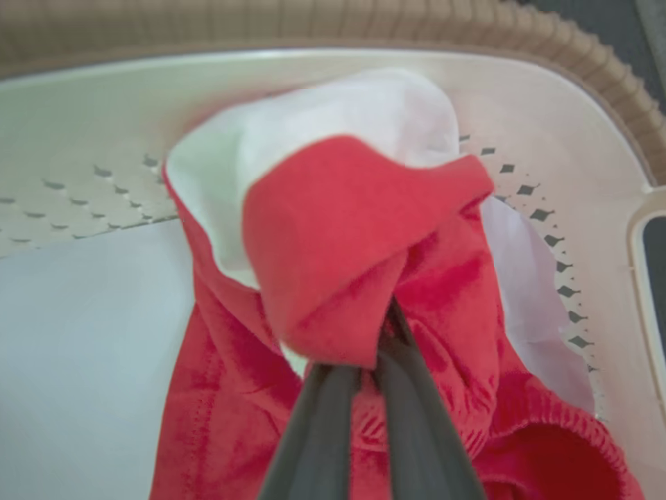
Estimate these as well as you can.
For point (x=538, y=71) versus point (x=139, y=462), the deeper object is point (x=139, y=462).
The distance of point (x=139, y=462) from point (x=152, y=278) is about 3.0 inches.
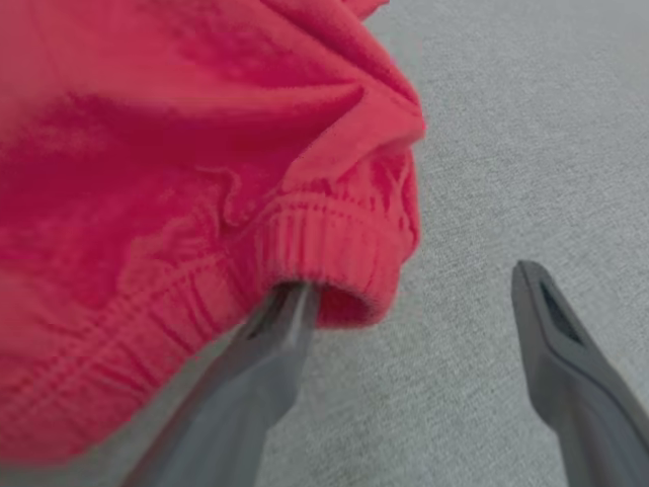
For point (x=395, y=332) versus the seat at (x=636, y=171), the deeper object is the seat at (x=636, y=171).
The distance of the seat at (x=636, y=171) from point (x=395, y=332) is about 7.3 inches.
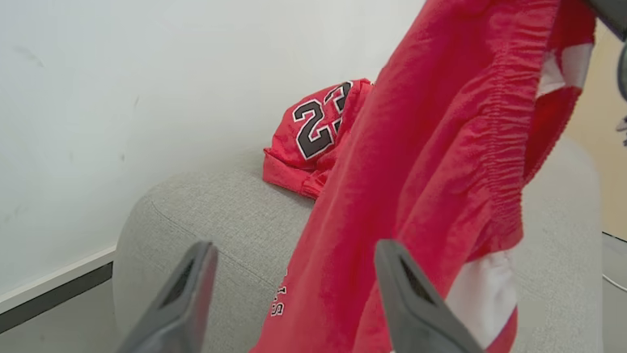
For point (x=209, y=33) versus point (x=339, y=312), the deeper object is point (x=209, y=33).
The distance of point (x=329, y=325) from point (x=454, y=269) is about 3.2 inches.
